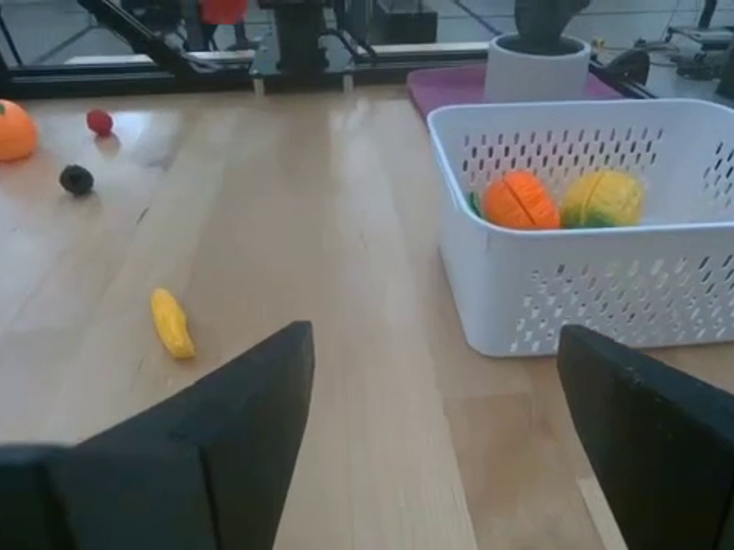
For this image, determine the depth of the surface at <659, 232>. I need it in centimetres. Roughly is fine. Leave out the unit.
20
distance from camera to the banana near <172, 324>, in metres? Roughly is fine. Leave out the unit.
0.28
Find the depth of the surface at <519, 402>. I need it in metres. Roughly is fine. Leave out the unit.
0.24
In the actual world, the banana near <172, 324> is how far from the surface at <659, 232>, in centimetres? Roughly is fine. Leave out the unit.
25
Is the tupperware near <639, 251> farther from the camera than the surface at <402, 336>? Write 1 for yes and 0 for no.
0
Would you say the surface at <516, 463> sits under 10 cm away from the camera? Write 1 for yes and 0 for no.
0
